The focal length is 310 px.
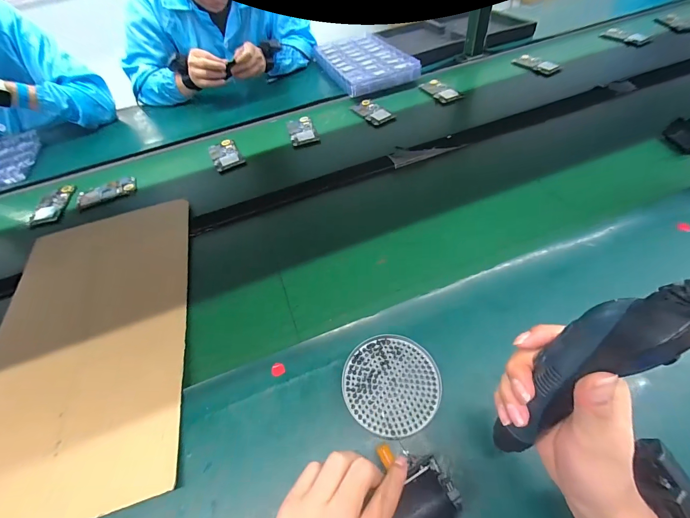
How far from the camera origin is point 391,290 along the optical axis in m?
0.497

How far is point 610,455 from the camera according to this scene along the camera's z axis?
20.4 cm

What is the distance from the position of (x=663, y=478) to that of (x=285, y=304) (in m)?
0.425

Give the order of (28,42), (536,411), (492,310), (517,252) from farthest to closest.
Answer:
(28,42) → (517,252) → (492,310) → (536,411)

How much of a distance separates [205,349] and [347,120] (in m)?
0.614

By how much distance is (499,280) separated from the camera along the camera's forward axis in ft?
1.444

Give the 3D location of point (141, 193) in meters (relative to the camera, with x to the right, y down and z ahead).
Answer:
(-0.455, -0.147, 0.701)

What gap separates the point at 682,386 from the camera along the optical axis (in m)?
0.374

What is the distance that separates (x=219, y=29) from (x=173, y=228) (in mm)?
688

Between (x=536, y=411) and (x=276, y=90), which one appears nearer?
(x=536, y=411)

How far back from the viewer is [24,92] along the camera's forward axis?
75.0 cm

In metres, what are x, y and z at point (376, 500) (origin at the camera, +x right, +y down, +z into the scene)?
(0.025, 0.196, 0.254)

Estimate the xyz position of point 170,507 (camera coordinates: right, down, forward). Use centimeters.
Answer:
(-18.7, 26.6, 33.5)

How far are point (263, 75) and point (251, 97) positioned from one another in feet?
0.244

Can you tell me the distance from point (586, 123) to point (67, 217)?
113.9cm

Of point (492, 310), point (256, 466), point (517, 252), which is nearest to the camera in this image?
point (256, 466)

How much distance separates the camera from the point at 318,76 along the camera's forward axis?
3.389 feet

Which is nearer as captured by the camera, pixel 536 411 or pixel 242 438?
pixel 536 411

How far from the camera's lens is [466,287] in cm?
43.4

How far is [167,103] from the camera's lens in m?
0.921

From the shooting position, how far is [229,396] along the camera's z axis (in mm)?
397

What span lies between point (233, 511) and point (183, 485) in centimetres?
6.6

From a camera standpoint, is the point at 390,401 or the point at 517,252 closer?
the point at 390,401
